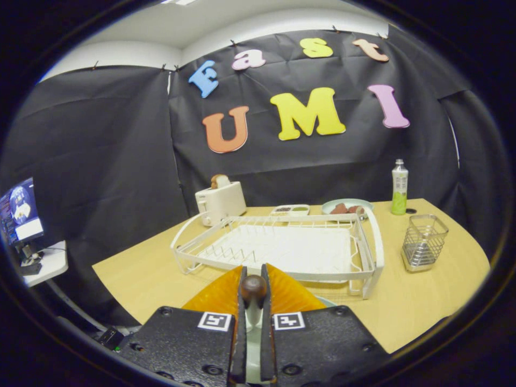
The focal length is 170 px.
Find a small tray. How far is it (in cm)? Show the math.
Location: (289, 210)
Edge pixels: (273, 210), (309, 210)
Apparent size = 309 - 273 = 36 px
True size ~ 16.8 cm
Distance from the camera = focal length * true size / apparent size = 170 * 16.8 / 36 = 79.3 cm
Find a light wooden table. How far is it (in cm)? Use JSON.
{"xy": [149, 274], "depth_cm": 35.9}
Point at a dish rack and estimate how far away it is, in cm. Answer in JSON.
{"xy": [283, 247], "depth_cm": 42.3}
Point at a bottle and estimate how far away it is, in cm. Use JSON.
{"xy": [399, 187], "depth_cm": 43.5}
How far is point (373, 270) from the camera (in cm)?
18.7
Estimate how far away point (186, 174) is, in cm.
109.5
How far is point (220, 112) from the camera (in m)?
0.91
